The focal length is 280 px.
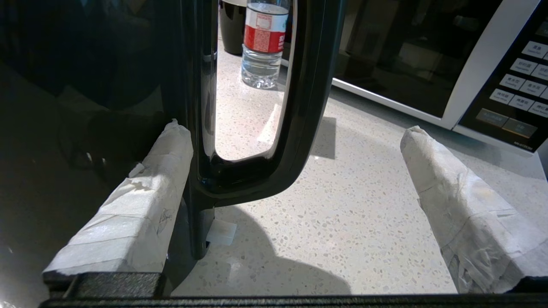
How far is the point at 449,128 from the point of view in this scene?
0.39 m

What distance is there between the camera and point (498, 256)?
69 mm

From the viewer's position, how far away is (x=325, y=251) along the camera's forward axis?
235mm

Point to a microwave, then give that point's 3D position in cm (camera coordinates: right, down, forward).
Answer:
[471,64], at (23.8, -10.9, 32.9)

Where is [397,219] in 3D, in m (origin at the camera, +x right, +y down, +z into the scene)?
(0.124, 0.064, 0.276)

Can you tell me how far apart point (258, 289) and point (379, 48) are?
1.142 ft

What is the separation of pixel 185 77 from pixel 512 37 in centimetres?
36.5

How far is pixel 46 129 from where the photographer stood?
0.10 meters

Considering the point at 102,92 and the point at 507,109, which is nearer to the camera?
the point at 102,92

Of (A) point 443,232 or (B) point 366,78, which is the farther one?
(B) point 366,78

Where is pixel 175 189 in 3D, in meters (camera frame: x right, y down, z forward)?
(-0.033, 0.012, 0.094)

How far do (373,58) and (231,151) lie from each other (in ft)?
0.81

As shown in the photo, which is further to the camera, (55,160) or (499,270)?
(55,160)

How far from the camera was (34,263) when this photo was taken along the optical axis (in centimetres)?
13.2

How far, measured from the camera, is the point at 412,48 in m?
0.36

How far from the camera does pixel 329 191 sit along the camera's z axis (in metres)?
0.29

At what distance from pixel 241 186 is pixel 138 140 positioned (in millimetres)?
56

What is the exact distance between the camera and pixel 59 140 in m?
0.11
